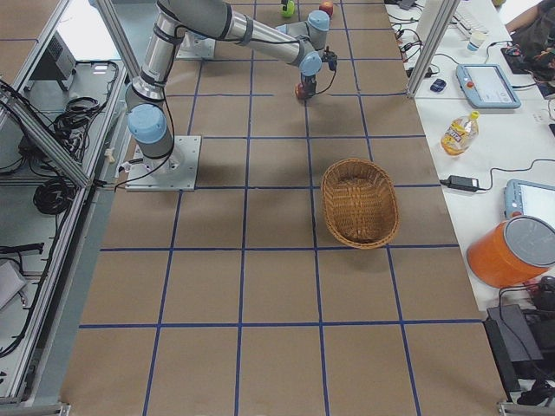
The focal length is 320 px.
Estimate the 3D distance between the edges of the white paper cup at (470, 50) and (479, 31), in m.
0.099
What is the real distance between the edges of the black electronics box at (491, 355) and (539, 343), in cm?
13.2
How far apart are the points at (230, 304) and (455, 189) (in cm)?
96.2
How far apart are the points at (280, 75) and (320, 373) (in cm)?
122.0
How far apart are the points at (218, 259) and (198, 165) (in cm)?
38.8
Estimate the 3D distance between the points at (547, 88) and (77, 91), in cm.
305.9
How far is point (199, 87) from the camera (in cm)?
144.4
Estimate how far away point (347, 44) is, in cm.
158.2
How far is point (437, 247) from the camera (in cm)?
105.7
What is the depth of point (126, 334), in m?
0.931
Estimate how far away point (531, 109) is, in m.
1.469
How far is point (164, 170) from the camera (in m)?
1.173
